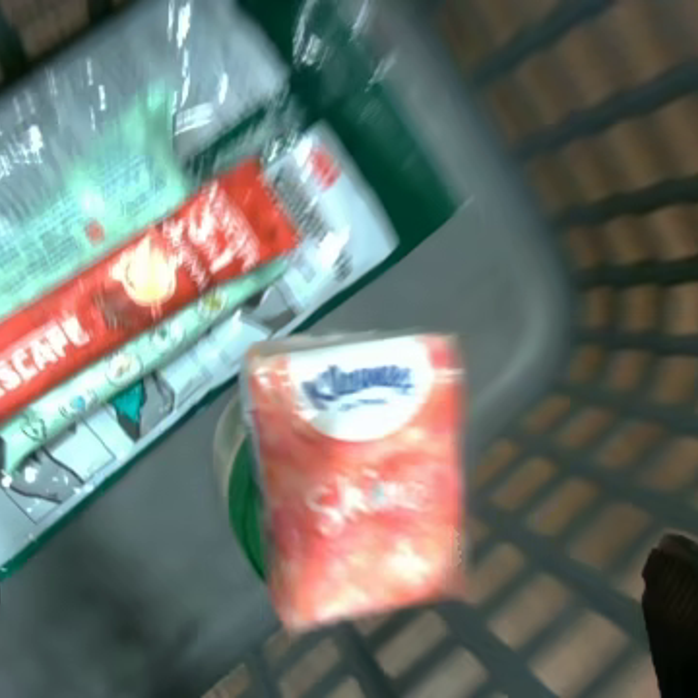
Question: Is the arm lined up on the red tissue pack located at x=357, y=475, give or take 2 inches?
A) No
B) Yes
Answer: B

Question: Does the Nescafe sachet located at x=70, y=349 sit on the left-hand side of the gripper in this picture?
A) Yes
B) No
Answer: A

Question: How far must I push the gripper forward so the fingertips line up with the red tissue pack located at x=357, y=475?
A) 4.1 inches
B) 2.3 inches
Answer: B

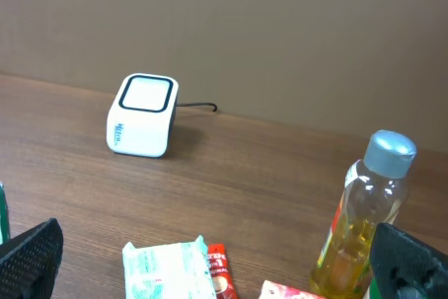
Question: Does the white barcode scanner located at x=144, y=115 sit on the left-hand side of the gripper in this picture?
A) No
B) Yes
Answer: B

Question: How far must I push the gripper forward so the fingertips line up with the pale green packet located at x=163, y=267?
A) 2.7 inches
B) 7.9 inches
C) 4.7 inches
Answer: C

